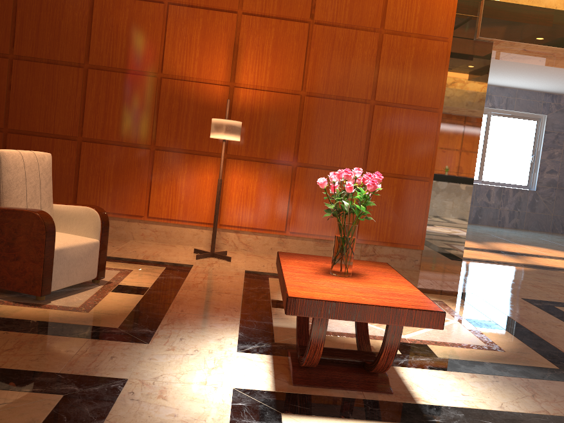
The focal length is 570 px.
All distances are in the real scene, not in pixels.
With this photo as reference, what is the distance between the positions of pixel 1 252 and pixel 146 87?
2.99 metres

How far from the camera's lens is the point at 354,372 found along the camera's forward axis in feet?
10.0

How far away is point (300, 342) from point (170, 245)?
3504mm

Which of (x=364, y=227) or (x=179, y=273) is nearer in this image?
(x=179, y=273)

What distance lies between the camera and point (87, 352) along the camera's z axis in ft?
9.98

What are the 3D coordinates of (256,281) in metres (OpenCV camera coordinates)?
(-0.23, 0.63, 5.12)

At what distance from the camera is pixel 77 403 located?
2.46m

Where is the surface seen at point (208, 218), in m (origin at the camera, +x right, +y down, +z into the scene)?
(-0.83, 0.08, 6.50)

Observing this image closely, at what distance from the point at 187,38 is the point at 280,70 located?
1.08 meters

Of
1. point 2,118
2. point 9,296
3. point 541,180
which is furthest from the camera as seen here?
point 541,180

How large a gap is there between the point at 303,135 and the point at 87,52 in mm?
2536

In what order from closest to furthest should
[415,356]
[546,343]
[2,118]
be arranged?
[415,356]
[546,343]
[2,118]

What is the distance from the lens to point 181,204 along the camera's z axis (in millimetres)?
6466

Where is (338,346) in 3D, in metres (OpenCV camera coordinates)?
(0.36, 0.85, 3.60)

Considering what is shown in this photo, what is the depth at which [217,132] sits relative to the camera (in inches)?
219

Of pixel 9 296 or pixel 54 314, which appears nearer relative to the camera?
pixel 54 314

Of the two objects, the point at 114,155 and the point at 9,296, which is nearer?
the point at 9,296

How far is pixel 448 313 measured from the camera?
15.6 feet

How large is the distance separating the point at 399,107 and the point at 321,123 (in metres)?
0.93

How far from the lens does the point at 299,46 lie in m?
6.34

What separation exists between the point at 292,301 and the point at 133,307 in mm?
1789

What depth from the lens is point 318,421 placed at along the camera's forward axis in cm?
254

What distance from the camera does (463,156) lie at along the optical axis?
259 inches
